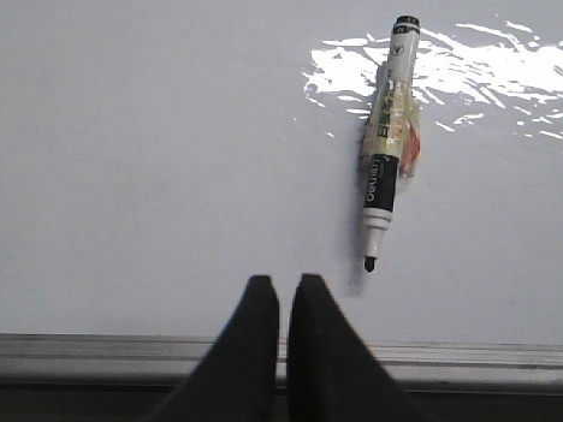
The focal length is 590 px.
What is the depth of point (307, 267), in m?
0.30
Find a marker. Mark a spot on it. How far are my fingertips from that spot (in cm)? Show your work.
Where the fingertips would meet: pixel (285, 317), depth ≈ 11.6 cm
Marker: pixel (391, 140), depth ≈ 29.7 cm
Ahead = object depth - fingertip depth = 29.7 - 11.6 = 18.1 cm
Right of the fingertips ≈ 5.3 cm
Down from the fingertips ≈ -3.8 cm
Distance = √(ahead² + right² + down²) = √(18.1² + 5.3² + (-3.8)²) = 19.2 cm
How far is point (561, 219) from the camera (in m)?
0.31
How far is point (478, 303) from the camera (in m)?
0.29
